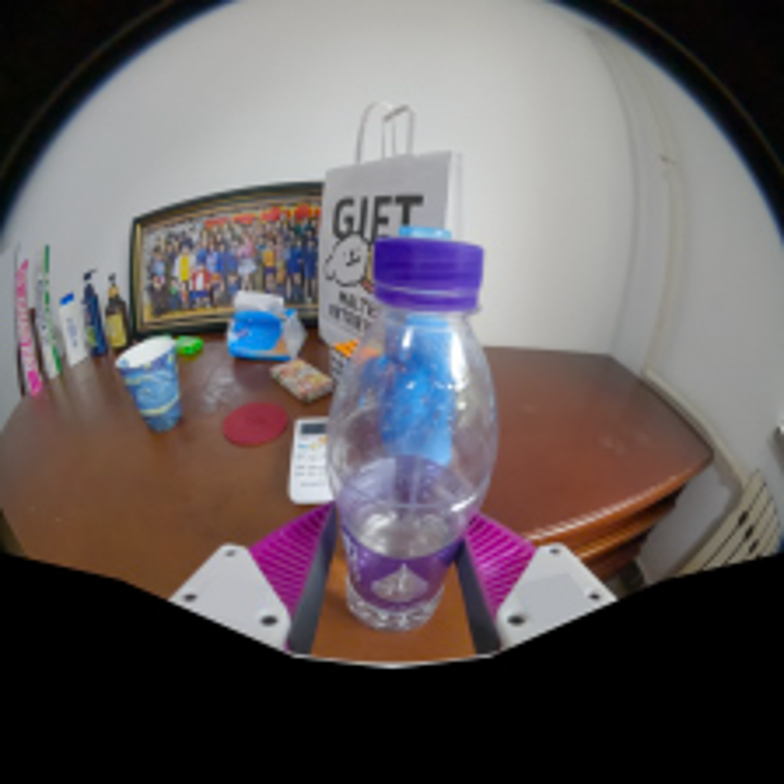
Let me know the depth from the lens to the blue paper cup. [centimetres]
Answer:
27.2
